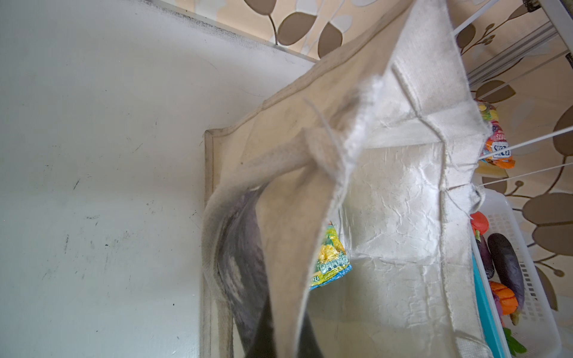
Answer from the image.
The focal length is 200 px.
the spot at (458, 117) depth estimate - 151 mm.
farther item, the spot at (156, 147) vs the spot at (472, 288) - The spot at (156, 147).
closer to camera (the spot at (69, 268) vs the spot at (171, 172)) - The spot at (69, 268).
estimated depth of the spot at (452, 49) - 111 mm.
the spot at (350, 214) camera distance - 320 mm.
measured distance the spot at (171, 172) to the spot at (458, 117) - 350 mm.
